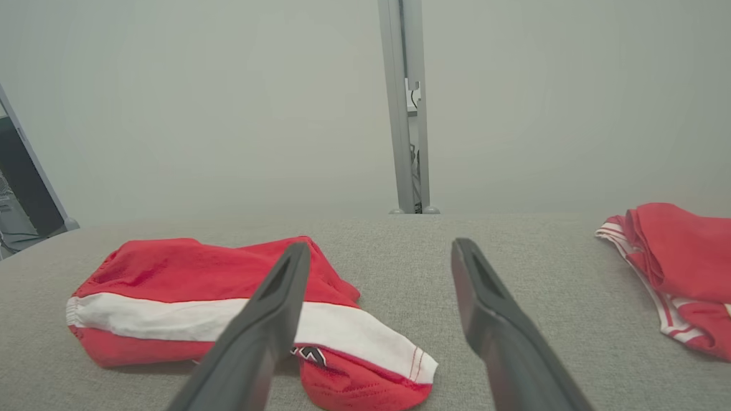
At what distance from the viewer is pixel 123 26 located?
29.61 inches

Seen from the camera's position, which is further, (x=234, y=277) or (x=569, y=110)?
(x=569, y=110)

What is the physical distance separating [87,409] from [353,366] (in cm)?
19.9

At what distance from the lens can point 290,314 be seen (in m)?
0.09

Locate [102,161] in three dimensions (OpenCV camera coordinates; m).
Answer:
(-0.665, -0.110, 0.906)

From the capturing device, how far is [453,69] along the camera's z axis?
661 millimetres

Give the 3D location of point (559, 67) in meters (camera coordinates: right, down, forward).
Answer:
(0.338, -0.242, 0.613)

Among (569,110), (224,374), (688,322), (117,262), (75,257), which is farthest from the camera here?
(569,110)

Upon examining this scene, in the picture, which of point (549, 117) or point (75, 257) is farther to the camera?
point (549, 117)

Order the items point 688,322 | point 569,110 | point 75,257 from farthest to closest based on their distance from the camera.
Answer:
point 569,110
point 75,257
point 688,322

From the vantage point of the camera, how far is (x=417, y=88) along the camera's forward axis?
2.266ft

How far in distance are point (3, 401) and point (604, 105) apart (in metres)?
0.86

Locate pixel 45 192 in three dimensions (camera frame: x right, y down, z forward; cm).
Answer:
(-121.3, -4.9, 134.4)

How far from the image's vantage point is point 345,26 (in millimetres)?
670

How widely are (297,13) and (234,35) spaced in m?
0.14

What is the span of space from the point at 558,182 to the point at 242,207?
0.71 metres

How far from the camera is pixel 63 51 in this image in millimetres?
801

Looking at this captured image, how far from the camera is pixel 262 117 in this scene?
773 millimetres

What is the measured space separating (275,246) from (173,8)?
653 mm

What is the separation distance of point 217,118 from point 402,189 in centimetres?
43.7

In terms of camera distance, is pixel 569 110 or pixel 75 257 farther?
pixel 569 110

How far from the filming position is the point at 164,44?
75.2cm

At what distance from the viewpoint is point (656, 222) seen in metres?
0.29
